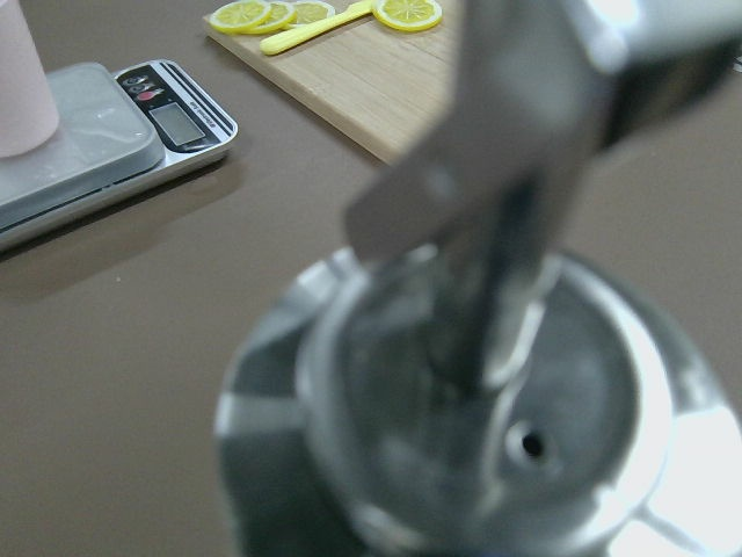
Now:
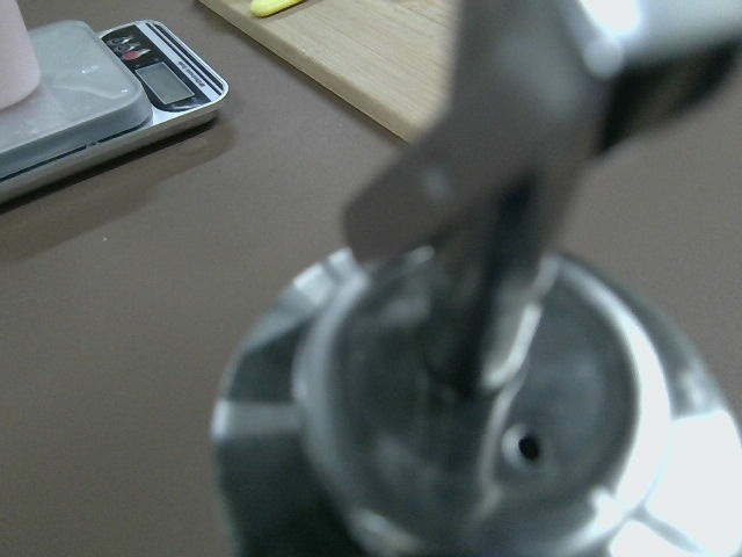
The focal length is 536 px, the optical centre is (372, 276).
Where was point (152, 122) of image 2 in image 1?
[164, 164]
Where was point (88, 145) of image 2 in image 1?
[103, 187]
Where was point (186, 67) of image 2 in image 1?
[197, 108]
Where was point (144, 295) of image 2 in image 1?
[155, 335]
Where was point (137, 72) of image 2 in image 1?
[151, 113]
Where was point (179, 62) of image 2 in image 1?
[191, 102]
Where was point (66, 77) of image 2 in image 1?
[83, 120]
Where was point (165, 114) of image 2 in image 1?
[177, 155]
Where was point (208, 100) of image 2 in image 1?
[218, 141]
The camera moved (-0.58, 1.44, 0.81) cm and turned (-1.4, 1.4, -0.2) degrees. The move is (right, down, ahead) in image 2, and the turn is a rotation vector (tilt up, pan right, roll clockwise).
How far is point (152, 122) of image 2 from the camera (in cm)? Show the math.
In image 1: (164, 164)
Lens distortion: small
With the camera's turn undone = (164, 164) rotated by (1.4, -1.4, 0.2) degrees = (148, 148)
Parallax in y = 148 - 122 = 26 px
Pixels from centre = 148 - 276 = -128 px
Depth = (focal length * move down - pixels from centre * move ahead) / parallax = (536 * 1.44 - (-128) * 0.81) / 26 = (771.84 - (-103.68)) / 26 = 875.52 / 26 = 33.7 cm
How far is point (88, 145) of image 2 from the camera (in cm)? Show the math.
In image 1: (103, 187)
Lens distortion: small
With the camera's turn undone = (103, 187) rotated by (1.4, -1.4, 0.2) degrees = (85, 171)
Parallax in y = 171 - 145 = 26 px
Pixels from centre = 171 - 276 = -105 px
Depth = (focal length * move down - pixels from centre * move ahead) / parallax = (536 * 1.44 - (-105) * 0.81) / 26 = (771.84 - (-85.05)) / 26 = 856.89 / 26 = 33.0 cm
